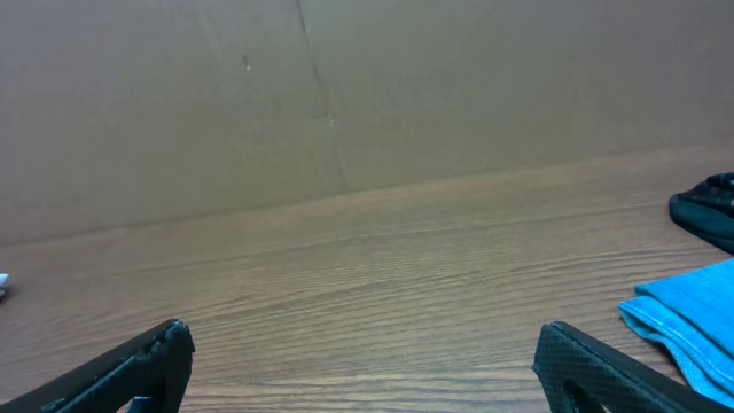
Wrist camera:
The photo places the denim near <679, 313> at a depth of 26.9 centimeters.
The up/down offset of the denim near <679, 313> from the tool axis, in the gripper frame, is 11.3 centimeters down.
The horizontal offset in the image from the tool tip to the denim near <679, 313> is 23.0 centimeters to the right.
